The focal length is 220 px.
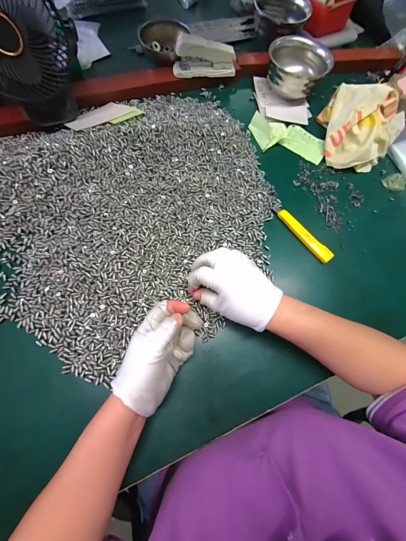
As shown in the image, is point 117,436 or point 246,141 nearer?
point 117,436

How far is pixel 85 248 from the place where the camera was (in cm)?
33.4

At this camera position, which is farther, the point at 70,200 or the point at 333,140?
the point at 333,140

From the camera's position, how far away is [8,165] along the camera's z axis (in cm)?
33.7

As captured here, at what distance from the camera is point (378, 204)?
15.93 inches

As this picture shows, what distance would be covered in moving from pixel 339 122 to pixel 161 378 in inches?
20.78

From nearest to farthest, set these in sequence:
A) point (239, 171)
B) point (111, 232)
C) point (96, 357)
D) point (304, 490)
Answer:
point (304, 490) < point (96, 357) < point (111, 232) < point (239, 171)

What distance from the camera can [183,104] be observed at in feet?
1.453

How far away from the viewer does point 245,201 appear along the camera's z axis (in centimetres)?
38.7

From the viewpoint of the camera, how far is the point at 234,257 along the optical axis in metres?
0.292

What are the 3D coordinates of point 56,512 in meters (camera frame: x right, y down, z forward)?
(-0.134, 0.221, 0.199)

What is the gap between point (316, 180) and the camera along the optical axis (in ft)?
1.364

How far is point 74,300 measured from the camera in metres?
0.313

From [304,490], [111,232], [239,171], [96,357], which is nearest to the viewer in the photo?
[304,490]

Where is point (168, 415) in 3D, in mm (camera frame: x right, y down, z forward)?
(-44, 187, 283)

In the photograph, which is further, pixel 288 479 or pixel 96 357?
pixel 96 357

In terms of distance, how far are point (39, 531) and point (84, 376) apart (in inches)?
5.16

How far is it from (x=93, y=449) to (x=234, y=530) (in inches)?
5.52

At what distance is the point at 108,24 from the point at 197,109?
345 mm

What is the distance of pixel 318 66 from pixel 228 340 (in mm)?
570

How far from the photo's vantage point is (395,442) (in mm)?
215

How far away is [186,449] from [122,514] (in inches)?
13.48

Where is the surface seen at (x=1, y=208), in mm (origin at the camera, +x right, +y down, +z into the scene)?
(-310, -96, 336)
